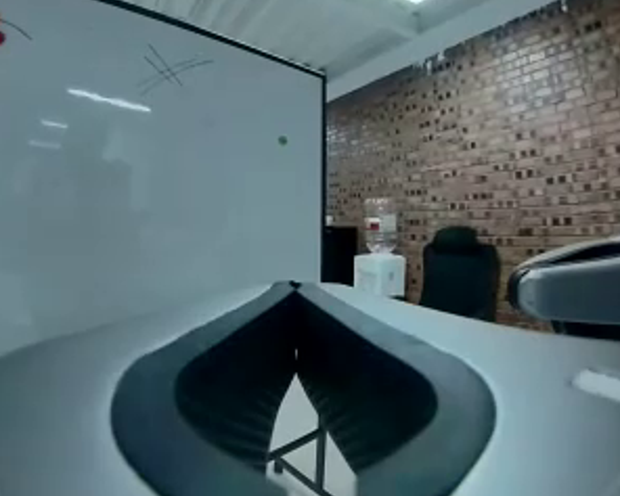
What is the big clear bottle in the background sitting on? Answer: It's sitting on a white water dispenser.
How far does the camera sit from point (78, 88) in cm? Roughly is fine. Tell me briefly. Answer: Close to 54 cm.
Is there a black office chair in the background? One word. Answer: Yes
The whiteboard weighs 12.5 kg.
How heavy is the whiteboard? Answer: The whiteboard weighs 12.5 kg.
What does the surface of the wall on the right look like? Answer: It has a brick pattern in mixed browns with scattered darker bricks.
